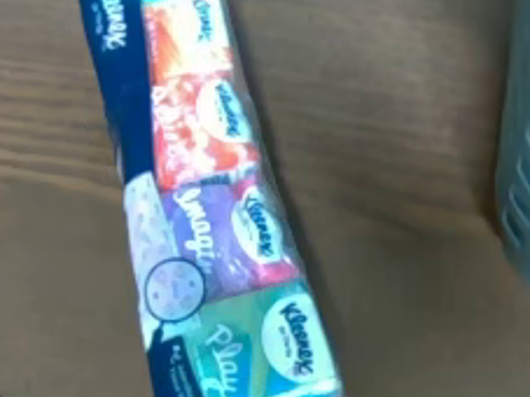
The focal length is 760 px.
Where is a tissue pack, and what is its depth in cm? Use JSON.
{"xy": [243, 372], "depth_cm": 30.1}
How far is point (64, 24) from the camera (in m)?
0.437
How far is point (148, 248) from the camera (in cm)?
31.8
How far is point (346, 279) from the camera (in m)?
0.377
